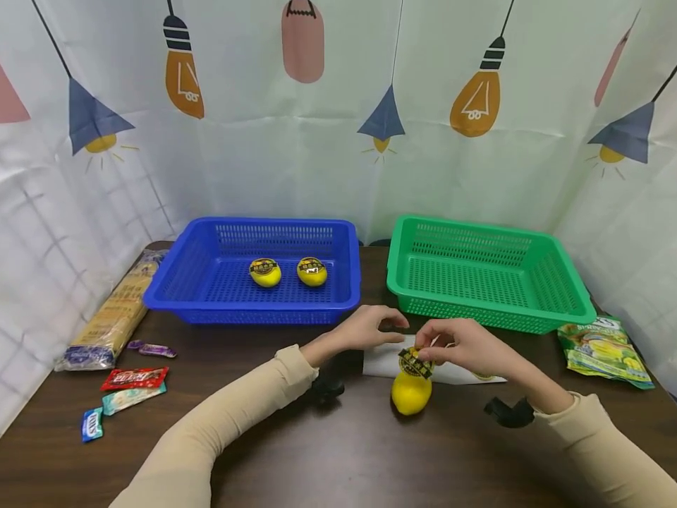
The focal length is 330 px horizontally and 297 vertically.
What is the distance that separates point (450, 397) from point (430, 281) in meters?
0.28

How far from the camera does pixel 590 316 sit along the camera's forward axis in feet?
1.72

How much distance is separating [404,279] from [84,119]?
0.67 meters

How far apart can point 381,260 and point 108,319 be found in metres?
0.54

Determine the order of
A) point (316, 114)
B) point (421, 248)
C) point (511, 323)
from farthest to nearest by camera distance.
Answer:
point (421, 248) → point (316, 114) → point (511, 323)

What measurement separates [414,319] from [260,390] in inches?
13.50

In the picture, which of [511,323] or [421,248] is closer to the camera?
[511,323]

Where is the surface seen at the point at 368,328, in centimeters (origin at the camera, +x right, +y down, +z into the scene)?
(4.6, 12.5, 49.5)

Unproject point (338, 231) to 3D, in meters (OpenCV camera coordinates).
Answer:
(0.001, -0.055, 0.712)

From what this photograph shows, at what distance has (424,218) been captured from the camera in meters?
0.73

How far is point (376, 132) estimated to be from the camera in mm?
632

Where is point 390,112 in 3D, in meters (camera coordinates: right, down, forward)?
(0.096, -0.287, 0.595)

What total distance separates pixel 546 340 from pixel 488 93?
0.53m

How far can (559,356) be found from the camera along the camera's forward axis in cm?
59.8

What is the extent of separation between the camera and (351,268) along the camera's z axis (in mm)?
607

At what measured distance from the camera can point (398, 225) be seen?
70.8 cm

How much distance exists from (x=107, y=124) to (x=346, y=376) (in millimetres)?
650

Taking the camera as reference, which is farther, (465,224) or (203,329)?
(465,224)

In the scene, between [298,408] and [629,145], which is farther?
[629,145]

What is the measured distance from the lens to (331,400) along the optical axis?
50.5cm

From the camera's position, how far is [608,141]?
0.67m

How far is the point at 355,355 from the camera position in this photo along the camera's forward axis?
0.55 metres

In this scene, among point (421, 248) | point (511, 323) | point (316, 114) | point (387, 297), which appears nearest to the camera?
point (511, 323)
